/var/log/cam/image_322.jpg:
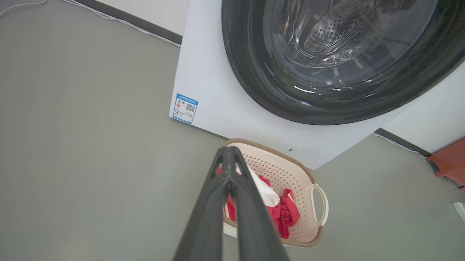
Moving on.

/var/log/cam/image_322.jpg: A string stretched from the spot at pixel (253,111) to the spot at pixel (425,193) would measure 1093 mm.
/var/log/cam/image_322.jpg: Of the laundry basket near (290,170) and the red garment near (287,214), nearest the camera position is the red garment.
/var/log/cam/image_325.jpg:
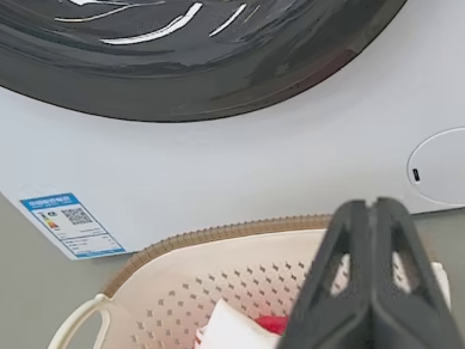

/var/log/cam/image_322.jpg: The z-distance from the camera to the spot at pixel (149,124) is 607 mm.
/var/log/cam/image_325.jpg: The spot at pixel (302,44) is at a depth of 442 mm.
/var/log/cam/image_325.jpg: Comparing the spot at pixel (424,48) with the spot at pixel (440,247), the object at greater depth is the spot at pixel (440,247).
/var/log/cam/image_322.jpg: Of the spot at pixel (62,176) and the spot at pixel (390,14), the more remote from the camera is the spot at pixel (62,176).
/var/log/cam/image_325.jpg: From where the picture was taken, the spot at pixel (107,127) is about 598 mm away.
